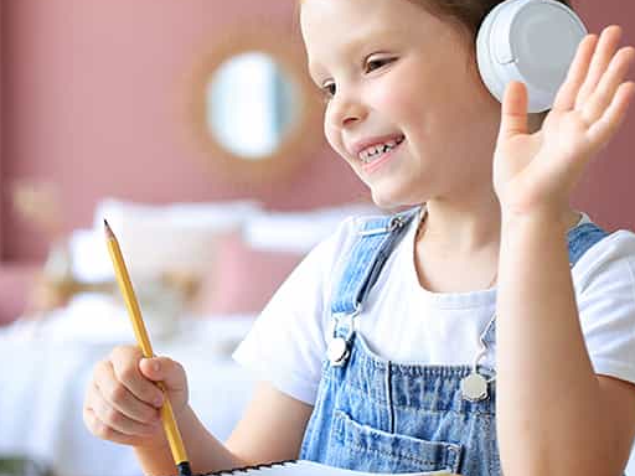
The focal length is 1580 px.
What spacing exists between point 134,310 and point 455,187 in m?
0.39

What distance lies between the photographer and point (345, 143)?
1.32 meters

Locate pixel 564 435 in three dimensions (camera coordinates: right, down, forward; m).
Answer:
(0.16, 0.13, 1.01)

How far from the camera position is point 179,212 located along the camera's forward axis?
5.89m

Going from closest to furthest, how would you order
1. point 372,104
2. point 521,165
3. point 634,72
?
1. point 521,165
2. point 372,104
3. point 634,72

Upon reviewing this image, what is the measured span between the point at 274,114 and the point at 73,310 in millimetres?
1336

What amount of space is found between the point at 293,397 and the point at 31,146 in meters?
4.91

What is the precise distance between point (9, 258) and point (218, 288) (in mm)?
1420

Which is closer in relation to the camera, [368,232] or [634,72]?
[368,232]

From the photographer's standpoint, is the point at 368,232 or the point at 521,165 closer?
the point at 521,165

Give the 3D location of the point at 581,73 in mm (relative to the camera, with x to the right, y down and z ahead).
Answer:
(159, -99, 949)

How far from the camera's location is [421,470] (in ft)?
4.29

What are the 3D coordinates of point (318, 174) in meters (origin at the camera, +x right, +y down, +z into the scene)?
(0.00, -0.24, 5.96)

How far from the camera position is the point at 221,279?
518cm

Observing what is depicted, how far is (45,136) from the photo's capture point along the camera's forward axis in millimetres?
6237

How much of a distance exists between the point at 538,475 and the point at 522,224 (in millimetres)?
157

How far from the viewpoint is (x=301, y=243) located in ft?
17.4

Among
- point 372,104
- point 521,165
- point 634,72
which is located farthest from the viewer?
point 634,72

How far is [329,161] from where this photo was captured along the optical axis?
5.94 meters

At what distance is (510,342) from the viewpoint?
3.33ft

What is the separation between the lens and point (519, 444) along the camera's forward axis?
39.8 inches

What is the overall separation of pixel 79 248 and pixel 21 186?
708mm
